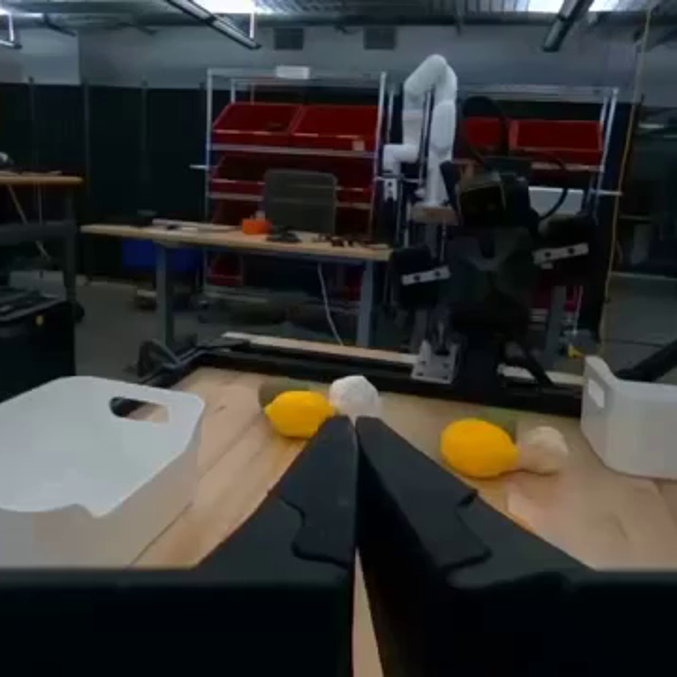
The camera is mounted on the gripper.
The true width of the smooth yellow fruit @ <480, 452> is 7cm.
The distance between the lens and the smooth yellow fruit @ <480, 452> is 54cm.
